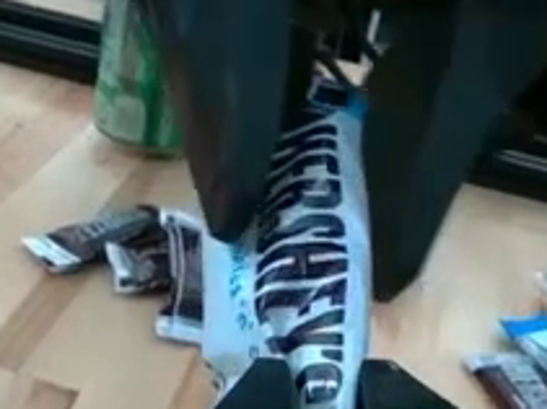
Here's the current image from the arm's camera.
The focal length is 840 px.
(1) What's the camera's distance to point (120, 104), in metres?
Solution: Approx. 0.464 metres.
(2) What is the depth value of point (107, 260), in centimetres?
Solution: Approx. 38.1 centimetres.
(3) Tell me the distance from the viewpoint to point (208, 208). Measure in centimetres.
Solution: Approx. 12.4 centimetres.
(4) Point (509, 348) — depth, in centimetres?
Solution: Approx. 38.1 centimetres.
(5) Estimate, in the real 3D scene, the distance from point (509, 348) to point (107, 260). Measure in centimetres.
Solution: Approx. 18.7 centimetres.
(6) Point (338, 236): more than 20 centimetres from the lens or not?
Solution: No.
